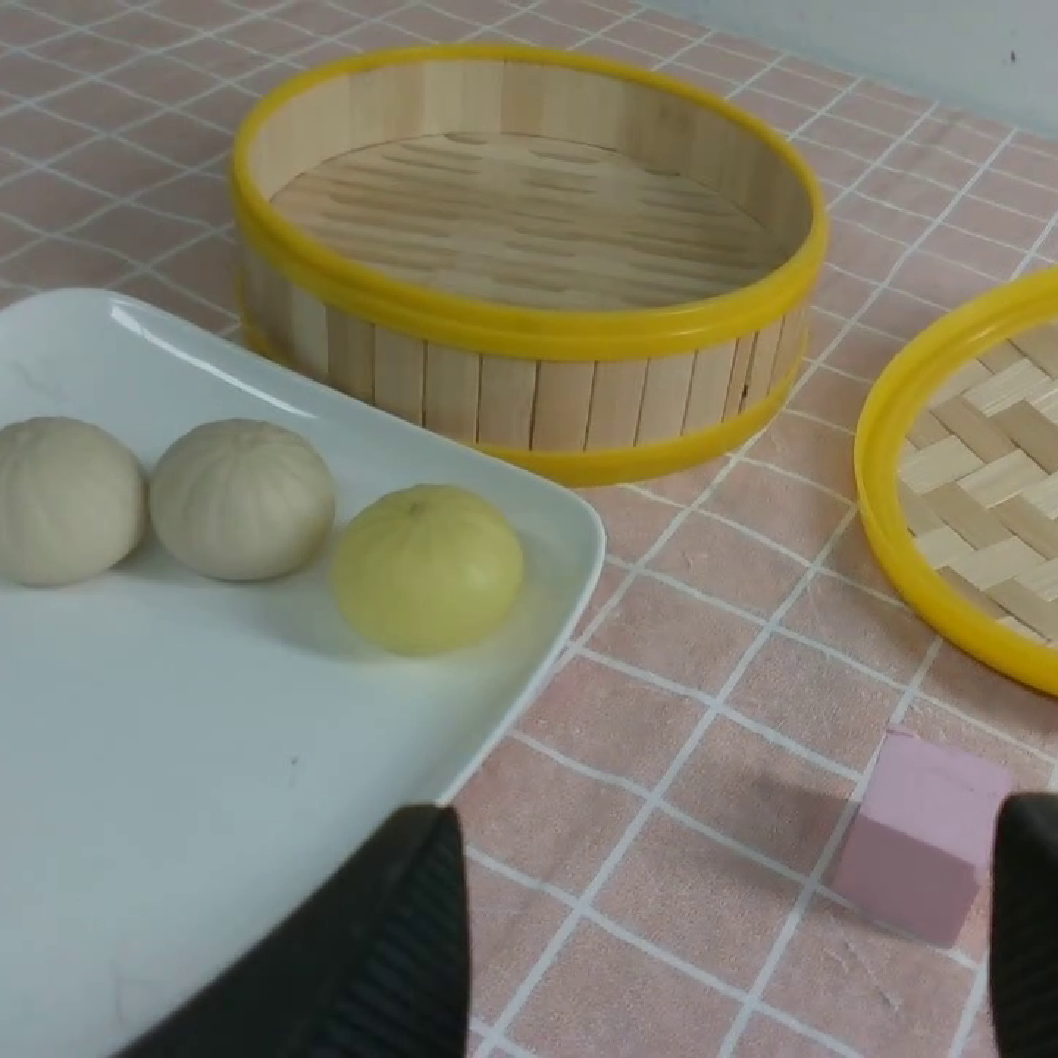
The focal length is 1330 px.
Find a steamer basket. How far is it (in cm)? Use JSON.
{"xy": [537, 225], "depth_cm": 55.6}
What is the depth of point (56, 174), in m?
0.585
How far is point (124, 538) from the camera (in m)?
0.388
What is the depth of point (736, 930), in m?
0.339
